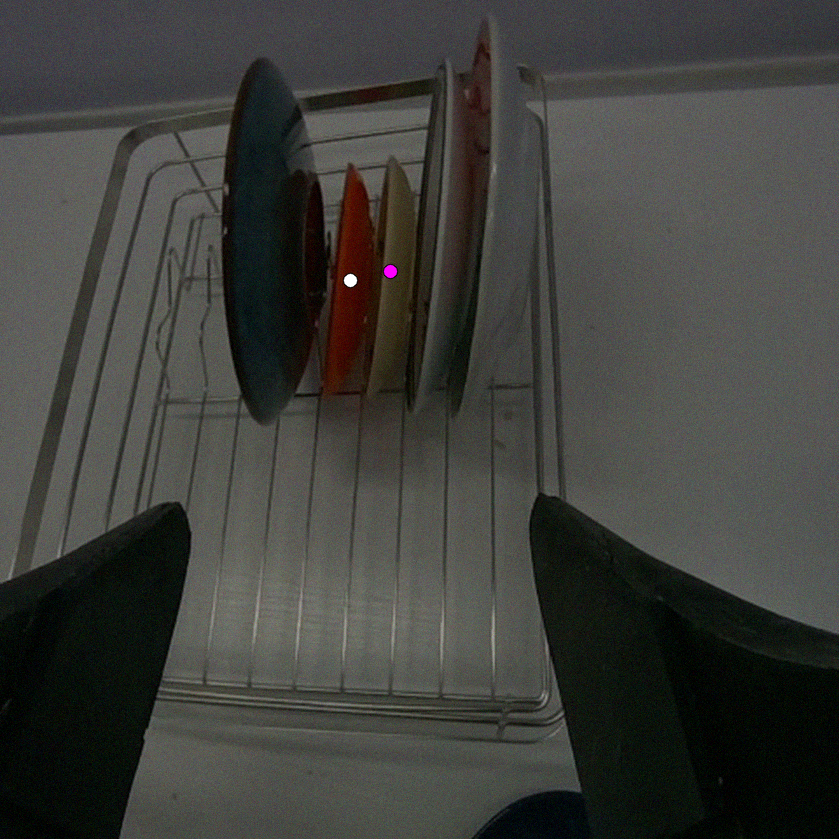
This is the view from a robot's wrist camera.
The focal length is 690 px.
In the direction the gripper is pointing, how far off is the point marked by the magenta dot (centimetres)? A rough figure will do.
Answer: About 22 centimeters along the axis.
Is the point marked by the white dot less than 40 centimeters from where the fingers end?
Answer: yep
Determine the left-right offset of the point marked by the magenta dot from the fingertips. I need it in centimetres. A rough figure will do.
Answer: Approximately 1 centimeter to the right.
